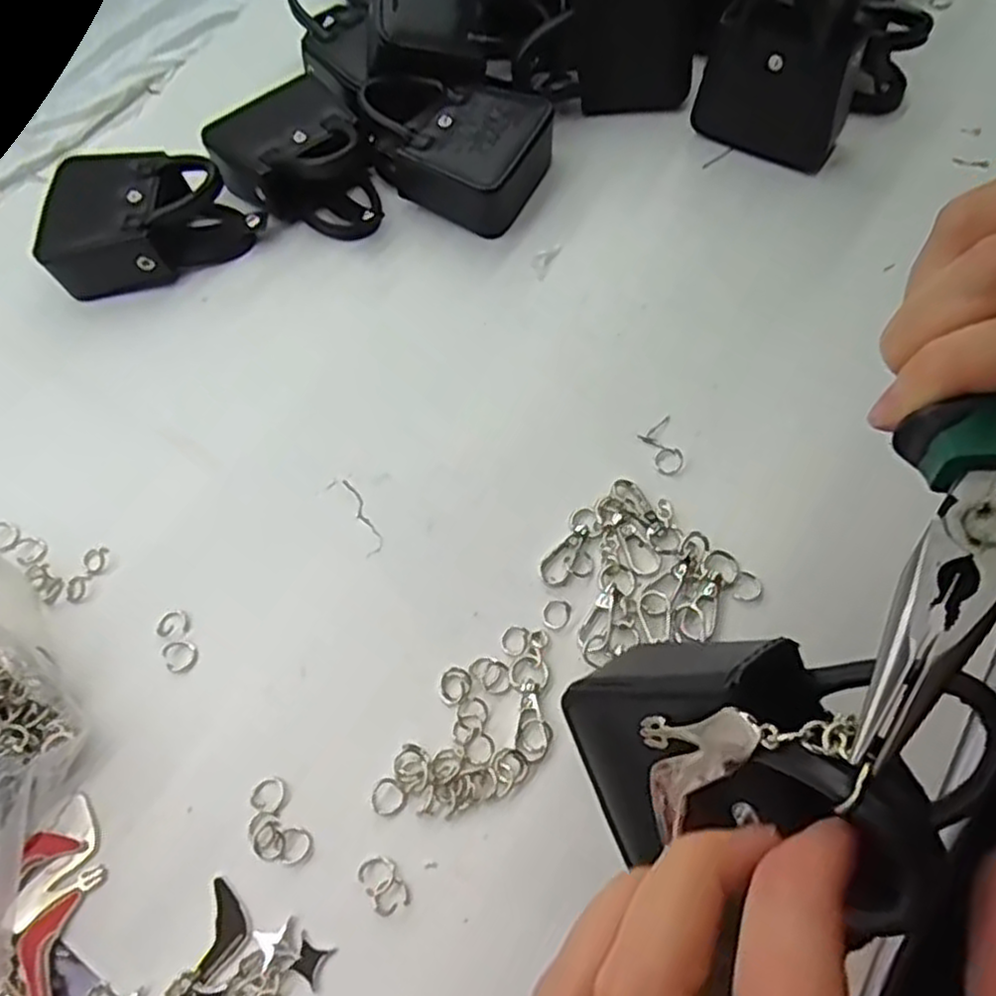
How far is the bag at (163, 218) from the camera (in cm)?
40.4
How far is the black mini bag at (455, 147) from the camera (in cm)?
41.2
